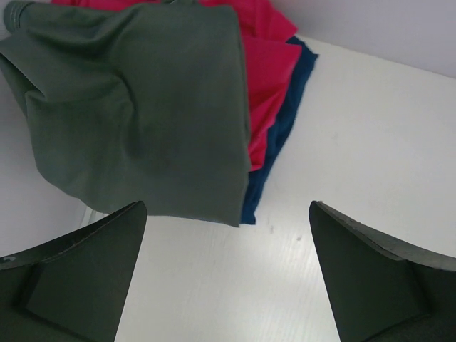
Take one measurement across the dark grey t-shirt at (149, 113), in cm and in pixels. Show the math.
Physical size ~ 17.3 cm
Endpoints: (23, 113), (248, 113)
Size in pixels = 248 - 23 = 225 px
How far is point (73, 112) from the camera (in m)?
0.228
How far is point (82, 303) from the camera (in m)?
0.088
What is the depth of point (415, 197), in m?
0.337
